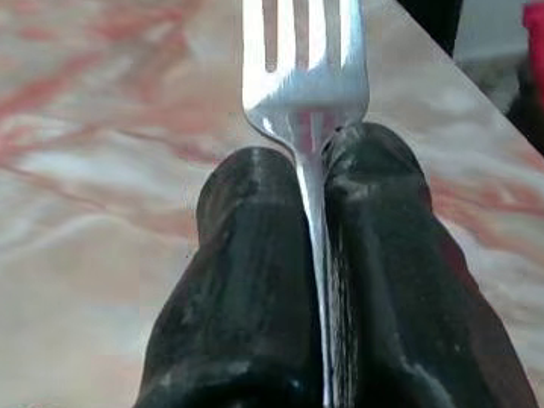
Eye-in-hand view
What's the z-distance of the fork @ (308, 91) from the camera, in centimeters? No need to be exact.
11 cm
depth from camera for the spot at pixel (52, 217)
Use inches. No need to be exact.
11 in
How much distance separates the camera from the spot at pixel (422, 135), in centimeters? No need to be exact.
32 cm
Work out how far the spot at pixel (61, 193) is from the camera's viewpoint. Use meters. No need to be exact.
0.29 m
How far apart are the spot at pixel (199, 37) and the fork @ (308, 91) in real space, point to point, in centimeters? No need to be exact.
31 cm
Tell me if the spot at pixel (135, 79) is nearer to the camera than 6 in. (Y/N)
N
